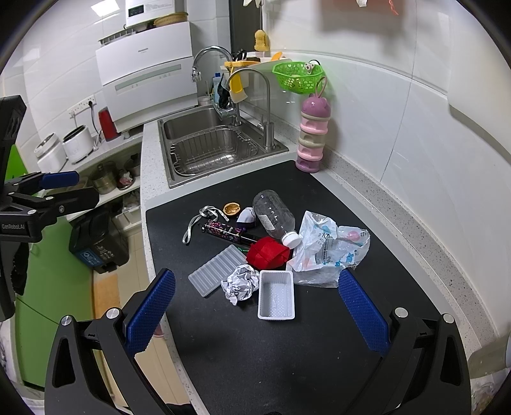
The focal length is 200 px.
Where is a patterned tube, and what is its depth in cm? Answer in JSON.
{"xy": [223, 230], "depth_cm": 38.0}
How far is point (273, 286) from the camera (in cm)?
32.1
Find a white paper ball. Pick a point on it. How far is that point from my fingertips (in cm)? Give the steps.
Where the fingertips would meet: pixel (259, 270), depth ≈ 12.9 cm
White paper ball: pixel (240, 282), depth ≈ 28.2 cm
Forward = object depth − fingertip depth = 28.2 − 12.9 = 15.3 cm
Right of the fingertips ≈ -2.6 cm
Down from the fingertips ≈ 6.1 cm
Distance = √(forward² + right² + down²) = √(15.3² + (-2.6)² + 6.1²) = 16.7 cm
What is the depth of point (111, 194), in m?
1.166
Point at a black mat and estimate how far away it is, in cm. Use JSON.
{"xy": [256, 351], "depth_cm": 24.6}
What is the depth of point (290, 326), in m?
0.273
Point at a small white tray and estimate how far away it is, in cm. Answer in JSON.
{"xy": [276, 295], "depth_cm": 31.0}
